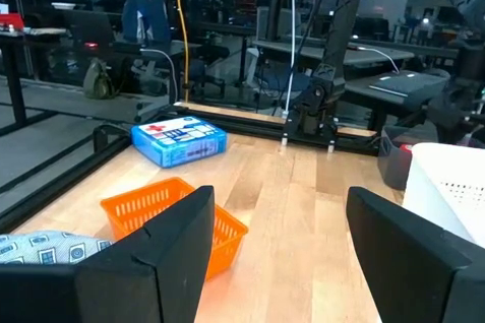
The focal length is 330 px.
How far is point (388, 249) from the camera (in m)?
0.079
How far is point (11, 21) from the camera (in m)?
2.258
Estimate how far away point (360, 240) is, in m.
0.095
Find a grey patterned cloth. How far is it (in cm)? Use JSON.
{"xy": [21, 248], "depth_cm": 36.2}
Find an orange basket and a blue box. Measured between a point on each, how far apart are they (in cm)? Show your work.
Orange basket: at (140, 205), depth ≈ 47.1 cm
Blue box: at (178, 142), depth ≈ 67.4 cm
Difference across the image ≈ 9.2 cm
Depth difference = 67.4 - 47.1 = 20.3 cm
Distance = sqrt(difference across the image^2 + depth difference^2) = sqrt(9.2^2 + 20.3^2) = 22.3 cm
